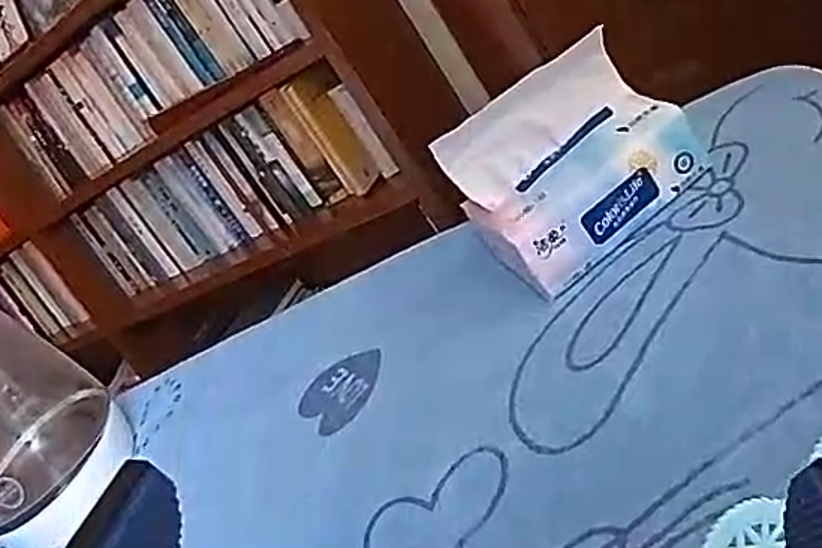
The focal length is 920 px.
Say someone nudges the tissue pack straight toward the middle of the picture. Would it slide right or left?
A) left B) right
A)
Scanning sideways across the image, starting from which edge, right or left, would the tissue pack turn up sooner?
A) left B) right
B)
